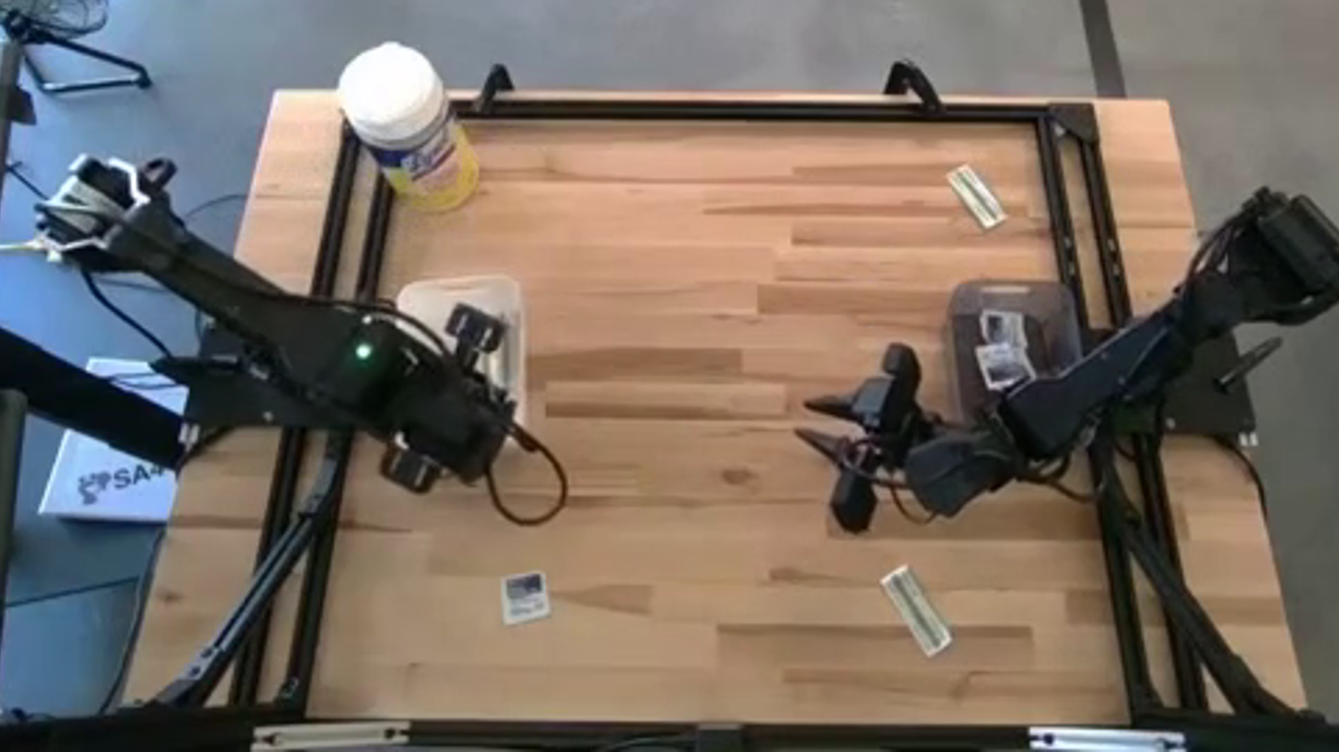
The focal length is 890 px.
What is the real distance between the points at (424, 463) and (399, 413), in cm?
14.3
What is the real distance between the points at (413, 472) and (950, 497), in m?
0.487
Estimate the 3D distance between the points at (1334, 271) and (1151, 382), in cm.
24.6
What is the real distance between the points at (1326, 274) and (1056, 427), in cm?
23.5
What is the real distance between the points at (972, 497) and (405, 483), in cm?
51.2
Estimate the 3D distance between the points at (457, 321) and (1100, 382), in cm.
58.0
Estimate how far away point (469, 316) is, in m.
0.851
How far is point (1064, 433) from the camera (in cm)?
76.1
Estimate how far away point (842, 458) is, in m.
0.850
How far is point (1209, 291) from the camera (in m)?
0.675
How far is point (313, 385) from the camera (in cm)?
66.1
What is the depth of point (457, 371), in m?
0.851
